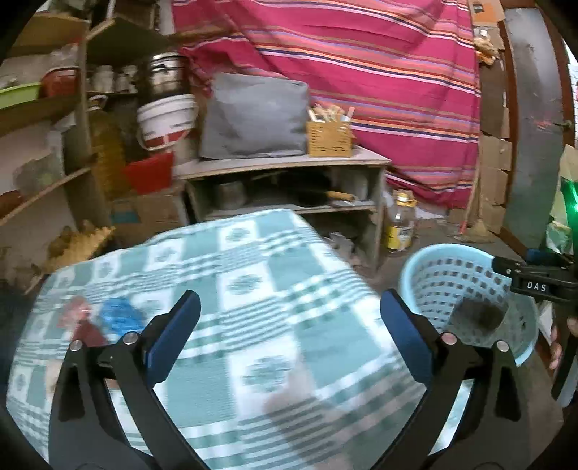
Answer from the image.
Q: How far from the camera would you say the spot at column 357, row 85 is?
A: approximately 89.7 centimeters
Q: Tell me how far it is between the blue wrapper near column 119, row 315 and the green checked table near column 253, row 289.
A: approximately 20.3 centimeters
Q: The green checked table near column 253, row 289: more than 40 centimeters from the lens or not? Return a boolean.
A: false
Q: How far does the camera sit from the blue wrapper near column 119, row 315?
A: approximately 22.4 centimeters
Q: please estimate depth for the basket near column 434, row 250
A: approximately 31.5 centimeters
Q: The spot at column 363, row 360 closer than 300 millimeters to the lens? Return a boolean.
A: true
